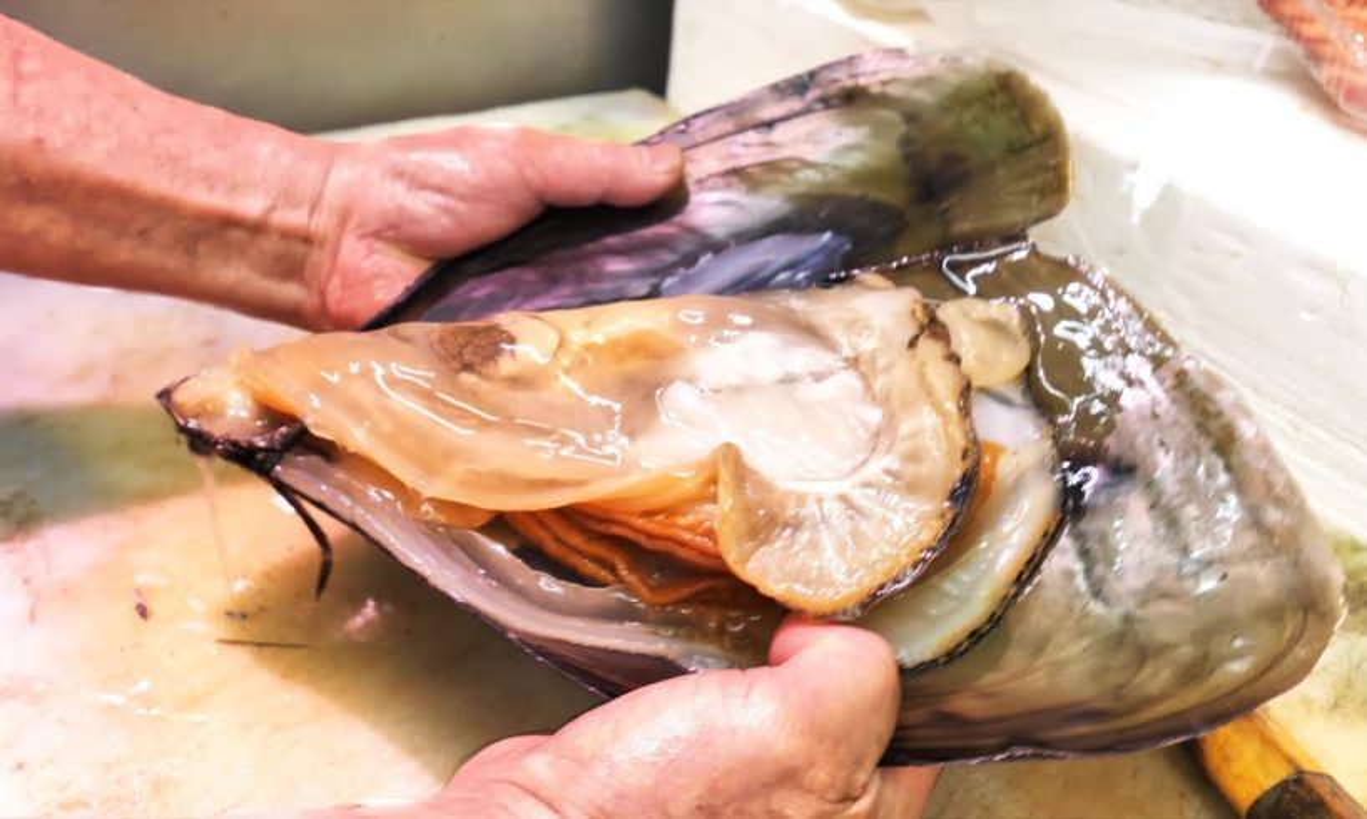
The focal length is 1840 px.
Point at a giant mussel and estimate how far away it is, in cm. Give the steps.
Position in the image: (821, 435)
Endpoints: (177, 385), (1306, 510)
Apparent size = √((1306 − 177)² + (510 − 385)²) = 1136 px
Real size ≈ 29.0 cm
Depth = focal length × real size ÷ apparent size = 1840 × 29.0 ÷ 1136 = 47.0 cm
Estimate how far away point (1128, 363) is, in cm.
49.1
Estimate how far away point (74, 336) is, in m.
0.608
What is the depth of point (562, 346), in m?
0.498
